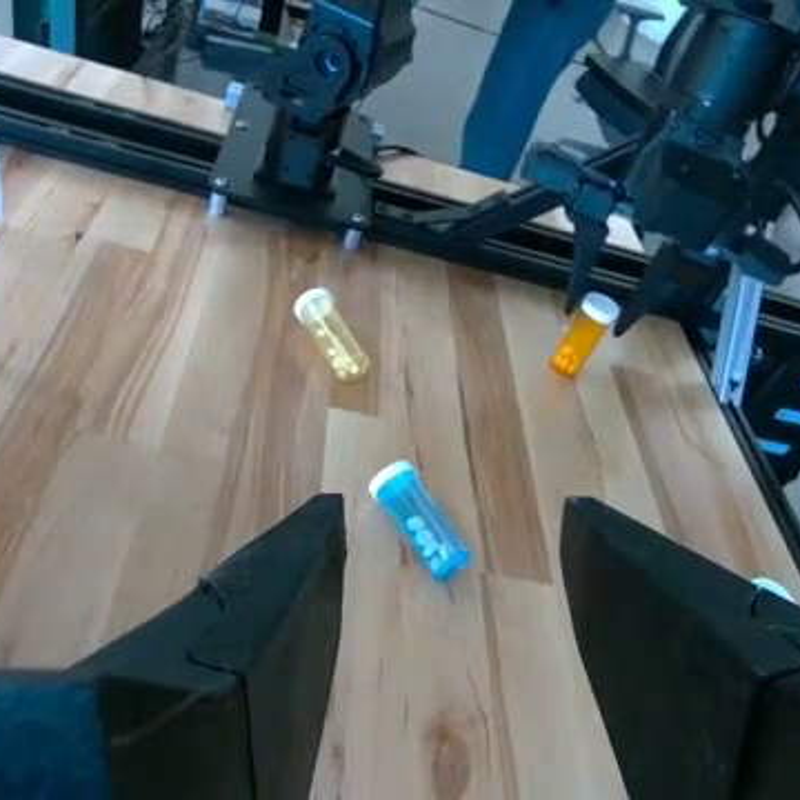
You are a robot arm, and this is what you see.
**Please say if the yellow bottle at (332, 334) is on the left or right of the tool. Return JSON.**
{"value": "left"}

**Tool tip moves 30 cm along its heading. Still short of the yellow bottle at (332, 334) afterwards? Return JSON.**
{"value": true}

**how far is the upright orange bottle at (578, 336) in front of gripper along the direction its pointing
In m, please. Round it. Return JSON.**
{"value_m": 0.41}

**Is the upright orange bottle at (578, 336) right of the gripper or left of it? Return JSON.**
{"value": "right"}

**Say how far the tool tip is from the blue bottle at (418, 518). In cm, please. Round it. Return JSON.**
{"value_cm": 28}

